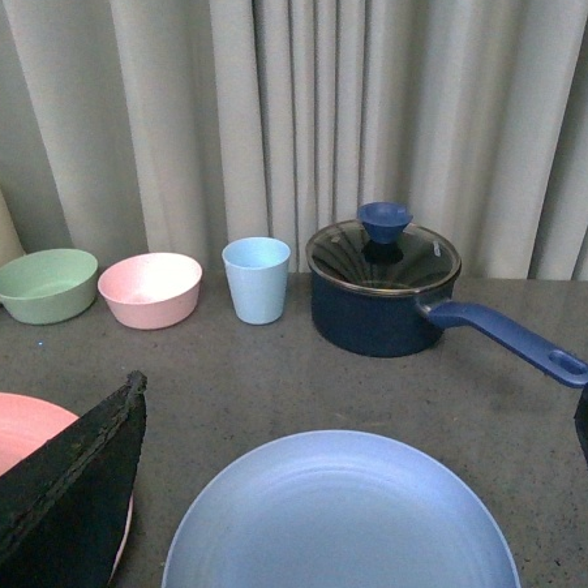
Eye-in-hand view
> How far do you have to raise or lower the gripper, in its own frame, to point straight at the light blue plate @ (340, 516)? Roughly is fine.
down: 11 in
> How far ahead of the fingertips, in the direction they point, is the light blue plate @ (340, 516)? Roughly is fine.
~7 in
